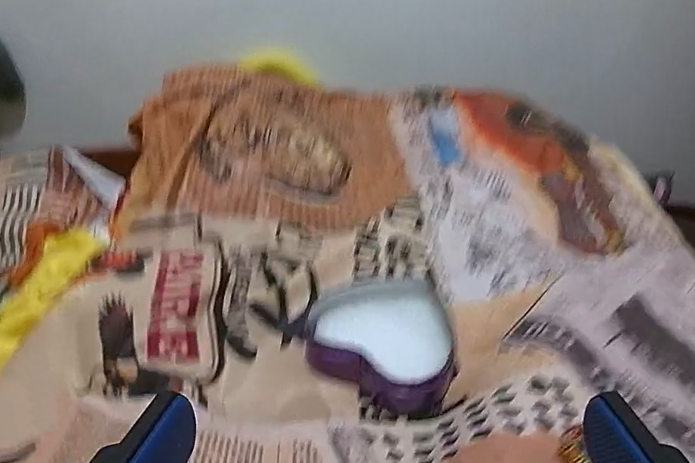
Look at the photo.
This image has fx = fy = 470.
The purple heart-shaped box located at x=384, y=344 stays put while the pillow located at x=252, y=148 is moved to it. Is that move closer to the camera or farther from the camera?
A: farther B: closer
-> B
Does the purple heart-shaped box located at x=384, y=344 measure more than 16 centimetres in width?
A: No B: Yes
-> A
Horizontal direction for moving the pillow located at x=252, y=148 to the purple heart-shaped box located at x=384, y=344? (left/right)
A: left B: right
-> B
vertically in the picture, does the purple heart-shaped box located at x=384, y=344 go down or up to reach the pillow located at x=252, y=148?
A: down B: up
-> B
